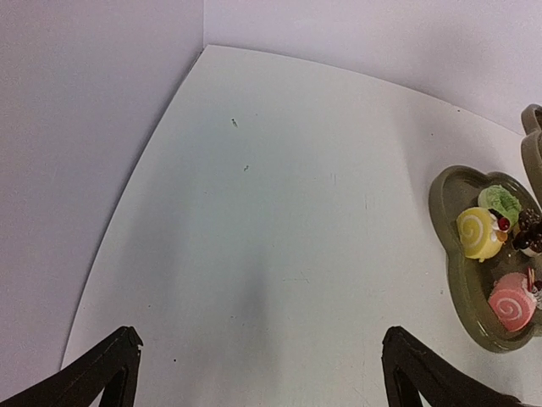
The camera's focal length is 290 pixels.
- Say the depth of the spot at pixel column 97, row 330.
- 19.7 cm
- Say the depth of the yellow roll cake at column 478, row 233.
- 25.2 cm
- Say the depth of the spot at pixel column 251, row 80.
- 39.8 cm
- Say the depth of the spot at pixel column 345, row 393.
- 19.2 cm
